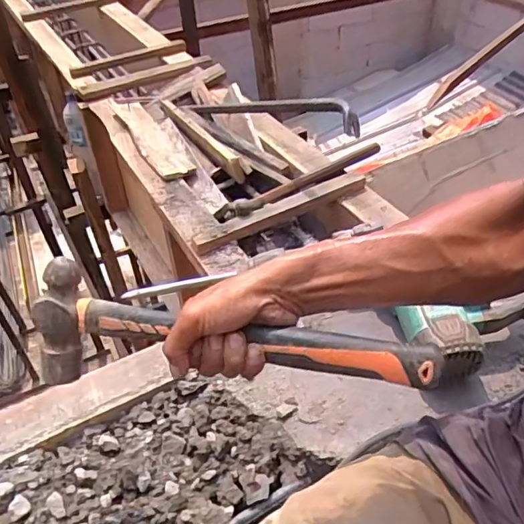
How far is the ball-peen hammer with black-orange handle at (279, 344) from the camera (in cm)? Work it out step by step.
Edges: (40, 352), (442, 354)
Actual span ≈ 34.9 cm
Apparent span = sqrt((442 - 40)^2 + (354 - 352)^2) = 402 px
Focal length ≈ 510 px
Depth = focal length * actual span / apparent span = 510 * 34.9 / 402 = 44.3 cm
